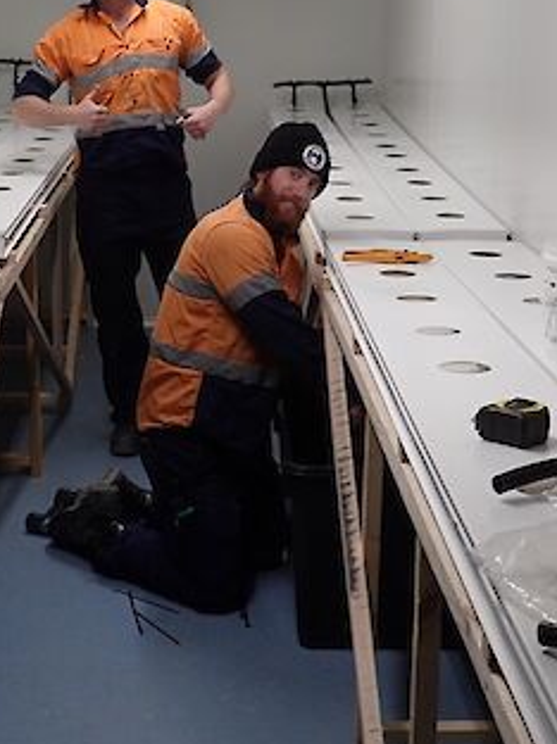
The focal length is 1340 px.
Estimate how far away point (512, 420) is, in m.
1.63
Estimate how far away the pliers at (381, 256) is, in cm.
284.4
